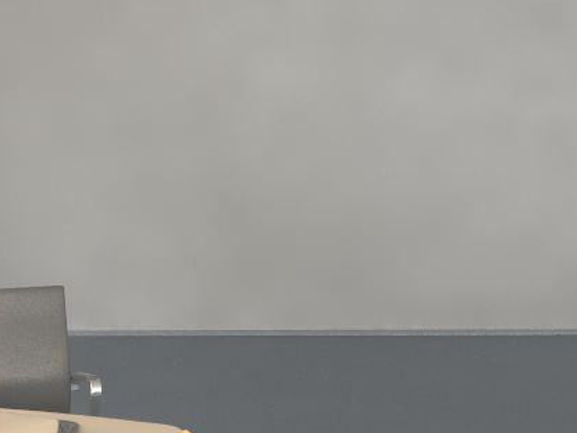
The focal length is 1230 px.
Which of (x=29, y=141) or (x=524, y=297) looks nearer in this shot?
(x=29, y=141)

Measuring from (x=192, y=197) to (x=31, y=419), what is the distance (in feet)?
14.1

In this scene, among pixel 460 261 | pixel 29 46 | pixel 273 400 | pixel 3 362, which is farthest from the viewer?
pixel 460 261

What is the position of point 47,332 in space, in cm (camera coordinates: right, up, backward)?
(-96, -46, -486)

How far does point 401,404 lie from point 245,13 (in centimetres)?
268

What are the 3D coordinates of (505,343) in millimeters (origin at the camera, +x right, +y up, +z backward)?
(1421, -837, -8219)

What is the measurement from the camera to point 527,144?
325 inches

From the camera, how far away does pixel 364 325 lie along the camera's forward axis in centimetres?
833

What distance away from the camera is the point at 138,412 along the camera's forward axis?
658 centimetres

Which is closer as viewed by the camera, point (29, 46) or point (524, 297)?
point (29, 46)

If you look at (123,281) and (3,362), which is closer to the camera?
(3,362)

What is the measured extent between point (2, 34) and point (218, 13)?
4.49 feet

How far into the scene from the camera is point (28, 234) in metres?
7.94

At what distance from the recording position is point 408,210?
8.23m

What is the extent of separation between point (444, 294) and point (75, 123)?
269 centimetres

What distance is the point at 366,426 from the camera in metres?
6.49

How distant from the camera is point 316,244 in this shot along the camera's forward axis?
819 centimetres

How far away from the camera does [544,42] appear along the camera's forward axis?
8150mm

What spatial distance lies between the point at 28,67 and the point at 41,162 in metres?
0.60

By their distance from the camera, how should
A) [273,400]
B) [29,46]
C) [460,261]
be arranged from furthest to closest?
[460,261] > [29,46] > [273,400]

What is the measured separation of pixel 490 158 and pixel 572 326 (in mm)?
1306

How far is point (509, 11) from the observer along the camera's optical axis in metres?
8.09

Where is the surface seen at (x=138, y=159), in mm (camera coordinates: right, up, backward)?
(-970, 367, -7949)
